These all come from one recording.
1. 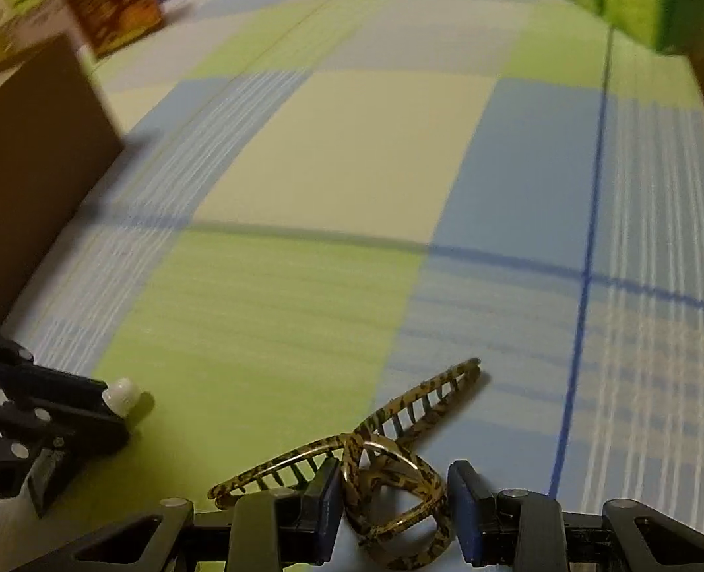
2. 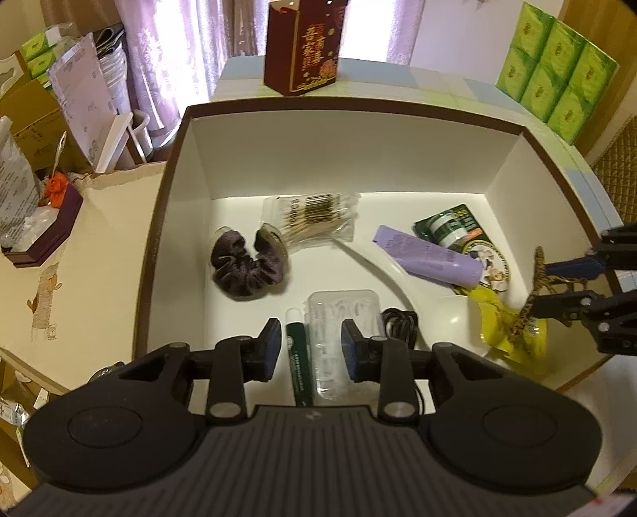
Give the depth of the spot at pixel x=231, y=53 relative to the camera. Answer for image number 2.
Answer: 112.3 cm
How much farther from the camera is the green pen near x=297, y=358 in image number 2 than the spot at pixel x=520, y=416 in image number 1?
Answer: 3.2 cm
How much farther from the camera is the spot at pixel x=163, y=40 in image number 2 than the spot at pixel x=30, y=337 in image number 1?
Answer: 73.8 cm
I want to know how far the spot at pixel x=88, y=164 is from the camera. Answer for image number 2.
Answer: 71.7 cm
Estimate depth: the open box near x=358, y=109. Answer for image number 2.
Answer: 22.8 cm
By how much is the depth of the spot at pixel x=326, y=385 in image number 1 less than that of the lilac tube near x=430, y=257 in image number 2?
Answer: 5.7 cm
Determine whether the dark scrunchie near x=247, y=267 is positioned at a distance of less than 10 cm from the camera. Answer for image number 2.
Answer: no
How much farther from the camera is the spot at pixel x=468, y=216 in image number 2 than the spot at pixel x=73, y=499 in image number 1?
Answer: 12.5 cm
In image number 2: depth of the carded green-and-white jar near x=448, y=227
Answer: 27.1 cm
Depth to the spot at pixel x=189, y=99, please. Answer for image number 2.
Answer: 132.0 cm
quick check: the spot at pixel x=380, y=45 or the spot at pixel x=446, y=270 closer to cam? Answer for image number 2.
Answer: the spot at pixel x=446, y=270
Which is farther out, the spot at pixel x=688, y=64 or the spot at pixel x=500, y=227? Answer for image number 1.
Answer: the spot at pixel x=688, y=64
